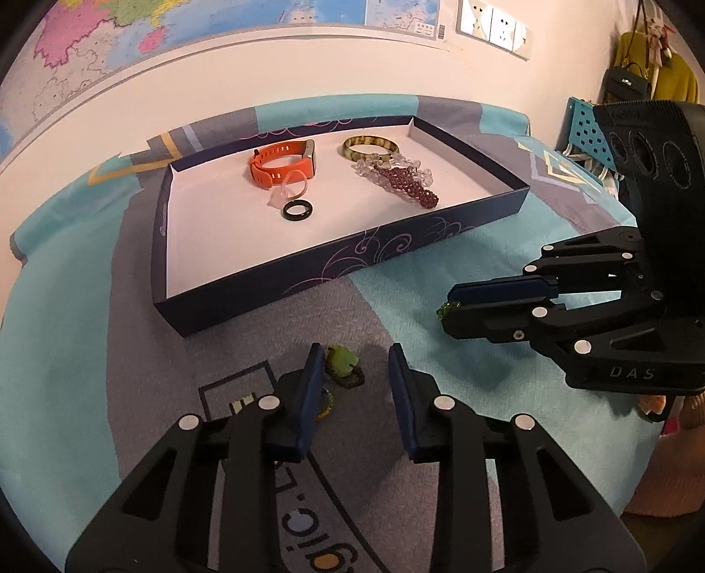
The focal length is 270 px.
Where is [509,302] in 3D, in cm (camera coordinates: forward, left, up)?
(11.0, -7.0, -0.9)

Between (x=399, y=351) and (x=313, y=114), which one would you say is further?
(x=313, y=114)

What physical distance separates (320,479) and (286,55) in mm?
406

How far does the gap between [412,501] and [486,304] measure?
95 mm

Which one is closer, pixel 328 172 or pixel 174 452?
pixel 174 452

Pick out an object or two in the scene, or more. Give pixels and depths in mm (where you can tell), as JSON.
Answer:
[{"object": "green pendant", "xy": [343, 359], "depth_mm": 121}, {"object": "striped bangle", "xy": [370, 147]}, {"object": "orange smartwatch", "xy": [282, 162]}, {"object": "pink ring", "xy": [292, 185]}, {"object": "dark blue tray", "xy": [396, 246], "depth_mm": 165}, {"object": "black ring", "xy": [297, 210]}]

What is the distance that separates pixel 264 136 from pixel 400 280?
20.4 cm

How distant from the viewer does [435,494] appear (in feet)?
0.287

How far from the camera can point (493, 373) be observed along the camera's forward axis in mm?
126

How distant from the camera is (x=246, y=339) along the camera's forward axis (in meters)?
0.131

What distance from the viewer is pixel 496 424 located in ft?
0.225

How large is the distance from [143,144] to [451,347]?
0.376m

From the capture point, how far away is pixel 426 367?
128mm

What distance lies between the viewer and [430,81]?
0.352 meters

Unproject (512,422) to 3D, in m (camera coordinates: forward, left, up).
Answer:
(0.063, -0.047, -0.041)

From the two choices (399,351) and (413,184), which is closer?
(399,351)

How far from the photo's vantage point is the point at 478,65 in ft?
1.152

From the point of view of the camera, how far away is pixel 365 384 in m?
0.121
